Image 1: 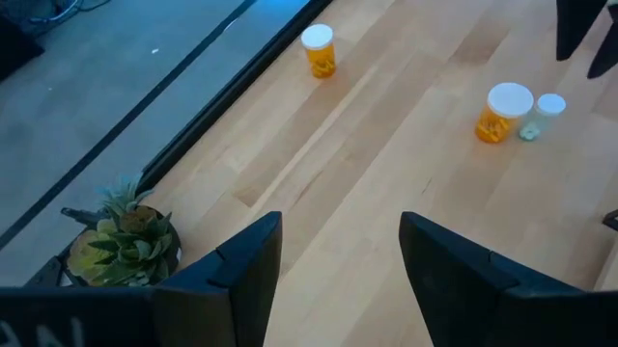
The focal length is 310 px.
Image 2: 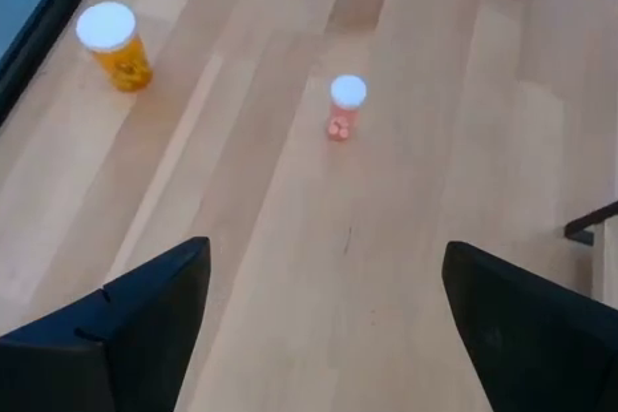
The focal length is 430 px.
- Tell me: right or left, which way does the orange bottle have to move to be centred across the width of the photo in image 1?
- left
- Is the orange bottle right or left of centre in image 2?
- left
